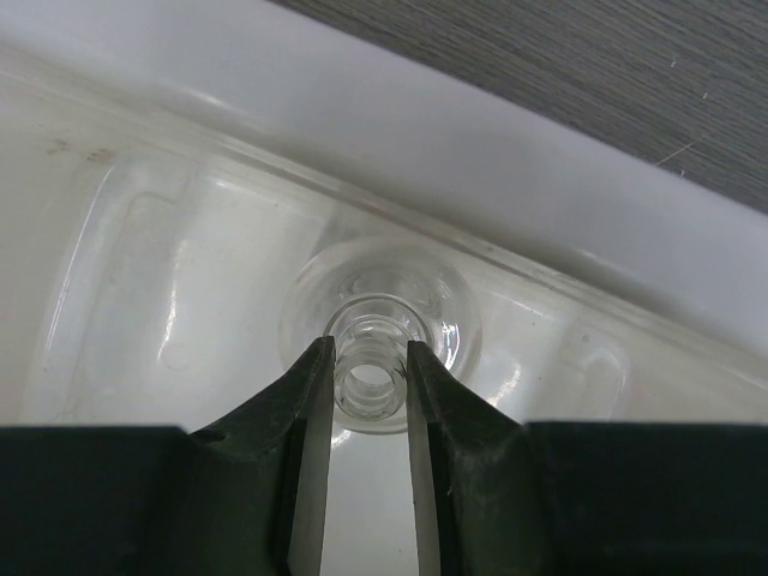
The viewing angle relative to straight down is 8°.
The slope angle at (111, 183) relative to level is 1°.
